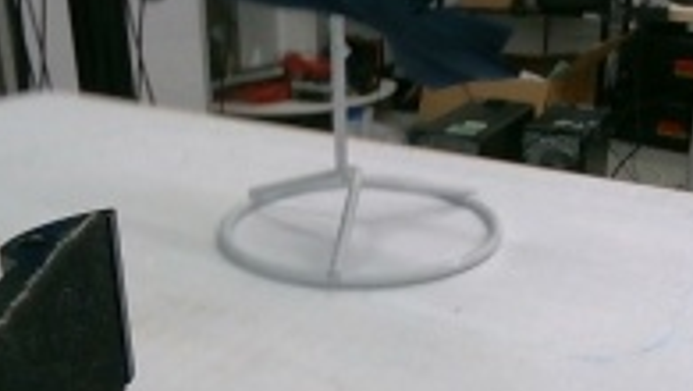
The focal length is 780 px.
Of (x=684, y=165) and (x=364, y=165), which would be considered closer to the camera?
(x=364, y=165)

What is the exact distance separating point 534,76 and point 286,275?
239.7cm

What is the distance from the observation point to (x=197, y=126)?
1.930ft

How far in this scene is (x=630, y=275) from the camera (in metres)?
0.325

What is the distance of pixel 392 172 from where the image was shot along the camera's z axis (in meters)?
0.470

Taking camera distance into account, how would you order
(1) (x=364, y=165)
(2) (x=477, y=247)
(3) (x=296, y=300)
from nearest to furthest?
(3) (x=296, y=300), (2) (x=477, y=247), (1) (x=364, y=165)

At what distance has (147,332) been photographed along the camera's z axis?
0.288m

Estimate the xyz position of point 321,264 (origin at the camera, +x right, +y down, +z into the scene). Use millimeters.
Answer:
(-11, 31, 344)

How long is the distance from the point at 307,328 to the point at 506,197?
0.571 ft

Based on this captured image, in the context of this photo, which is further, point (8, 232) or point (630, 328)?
point (8, 232)

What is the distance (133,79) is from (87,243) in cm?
156.8

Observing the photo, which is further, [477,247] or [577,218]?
[577,218]

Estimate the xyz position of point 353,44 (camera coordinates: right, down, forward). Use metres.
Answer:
(0.034, -0.656, 3.393)

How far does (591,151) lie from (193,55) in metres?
1.460

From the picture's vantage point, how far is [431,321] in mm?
291

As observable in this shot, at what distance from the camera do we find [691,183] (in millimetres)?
1749

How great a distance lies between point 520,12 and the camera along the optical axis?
9.873 ft

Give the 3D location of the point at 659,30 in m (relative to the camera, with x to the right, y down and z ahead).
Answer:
(1.045, -0.551, 2.569)

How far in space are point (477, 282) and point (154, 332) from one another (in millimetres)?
131

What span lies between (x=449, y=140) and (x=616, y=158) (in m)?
1.069

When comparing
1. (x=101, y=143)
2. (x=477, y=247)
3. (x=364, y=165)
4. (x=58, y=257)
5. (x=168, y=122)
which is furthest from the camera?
(x=168, y=122)

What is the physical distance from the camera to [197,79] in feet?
8.883

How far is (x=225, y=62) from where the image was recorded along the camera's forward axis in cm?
303.9
